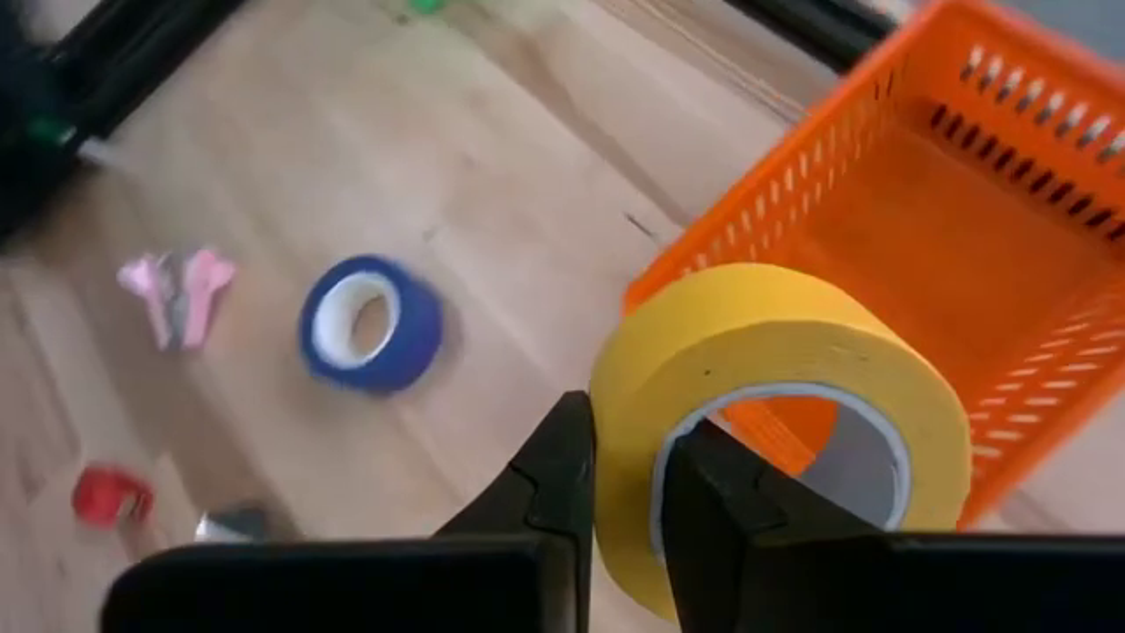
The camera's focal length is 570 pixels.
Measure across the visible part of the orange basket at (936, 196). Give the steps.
Actual size ≈ 11.3 cm
Edges: (803, 121), (1093, 411)
Size in the image = √((1093 − 803)² + (411 − 121)²) = 410 px
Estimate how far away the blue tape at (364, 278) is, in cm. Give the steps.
Actual size ≈ 6.5 cm
Edges: (307, 301), (437, 349)
Size in the image = √((437 − 307)² + (349 − 301)²) = 139 px
Distance from the camera = focal length × actual size / size in the image = 570 × 6.5 / 139 = 26.7 cm
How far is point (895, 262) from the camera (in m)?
0.22
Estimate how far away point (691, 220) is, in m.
0.25
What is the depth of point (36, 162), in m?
0.36
